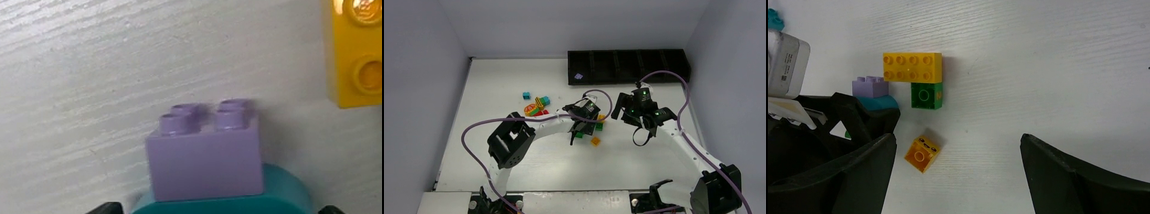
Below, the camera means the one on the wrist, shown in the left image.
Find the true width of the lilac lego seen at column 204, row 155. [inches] Roughly 1.2 in
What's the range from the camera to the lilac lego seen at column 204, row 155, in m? Roughly 0.117 m
